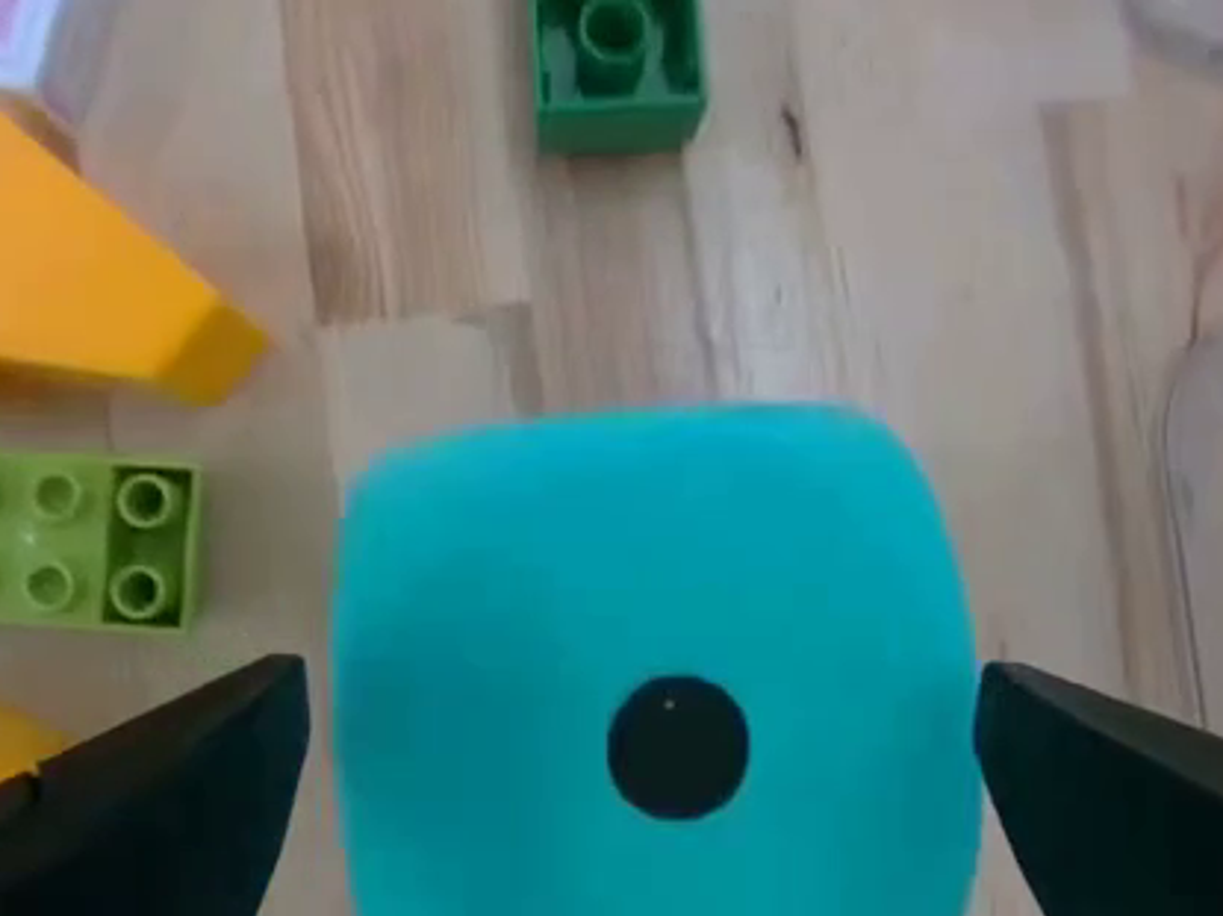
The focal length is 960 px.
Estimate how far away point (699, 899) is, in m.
0.11
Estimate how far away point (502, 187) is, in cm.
19.6
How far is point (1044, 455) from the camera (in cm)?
19.8
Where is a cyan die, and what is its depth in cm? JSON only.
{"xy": [652, 723], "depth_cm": 10.5}
